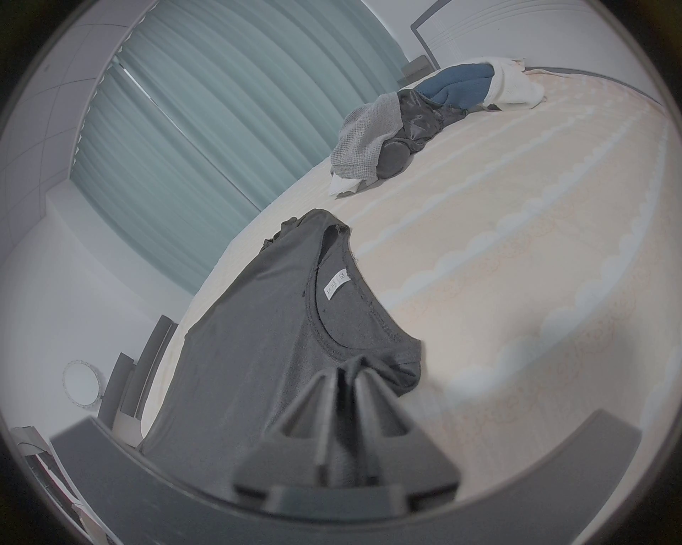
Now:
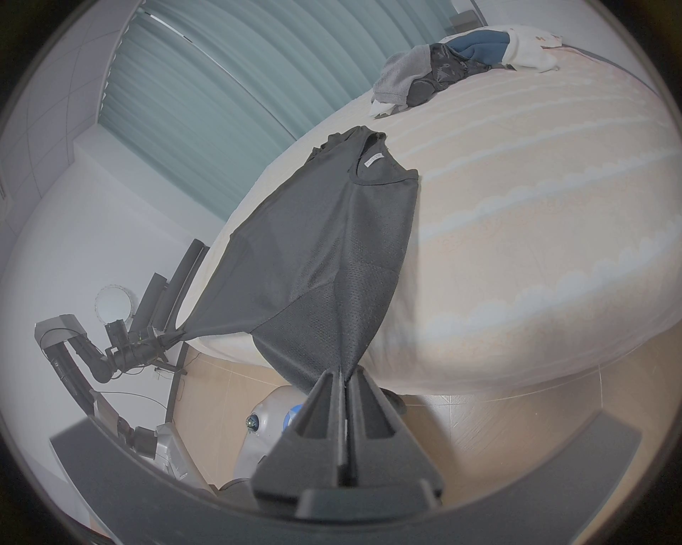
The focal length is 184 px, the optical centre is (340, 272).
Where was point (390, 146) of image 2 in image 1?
[366, 265]
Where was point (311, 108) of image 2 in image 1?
[273, 178]
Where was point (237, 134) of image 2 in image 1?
[200, 206]
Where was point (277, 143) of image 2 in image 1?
[241, 215]
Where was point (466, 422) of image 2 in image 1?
out of view
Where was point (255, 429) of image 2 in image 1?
out of view
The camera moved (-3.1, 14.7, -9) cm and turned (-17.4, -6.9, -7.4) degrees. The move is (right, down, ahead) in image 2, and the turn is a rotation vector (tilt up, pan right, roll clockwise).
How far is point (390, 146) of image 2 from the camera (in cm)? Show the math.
Same point in image 1: (366, 265)
Lens distortion: too large to triangulate
Depth by eye ≈ 25.1 cm
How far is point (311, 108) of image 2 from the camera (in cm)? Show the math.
Same point in image 1: (273, 178)
Lens distortion: too large to triangulate
Depth by eye ≈ 117.5 cm
